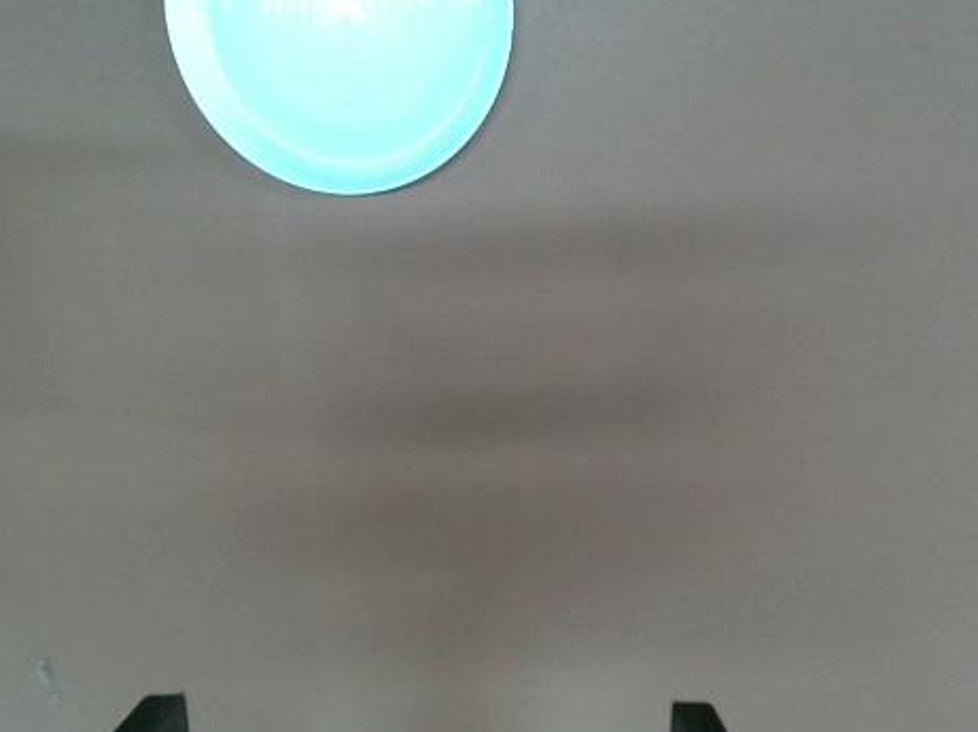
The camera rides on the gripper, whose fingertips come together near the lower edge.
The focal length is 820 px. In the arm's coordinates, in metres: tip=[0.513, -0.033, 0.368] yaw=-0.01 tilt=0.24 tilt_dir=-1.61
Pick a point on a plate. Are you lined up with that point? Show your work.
Plate: at (342, 37)
Where the gripper would land: (471, 308)
Offset right in the image ≈ -0.069 m
Offset up in the image ≈ 0.156 m
Image right, in the arm's axes = (cos(yaw), sin(yaw)) = (cos(-0.01), sin(-0.01)) = (1.000, -0.010)
Image up, in the arm's axes = (-sin(yaw), cos(yaw)) = (0.010, 1.000)
Move = offset right * image right + offset up * image up = -0.069 * (1.000, -0.010) + 0.156 * (0.010, 1.000) = (-0.067, 0.157) m
Goal = tip + move = (0.513, -0.033) + (-0.067, 0.157) = (0.446, 0.124) m
Length of the move = sqrt((-0.067)^2 + 0.157^2) = 0.171 m
Lined up (within 0.02 m)? 0.171 >= 0.02, so no
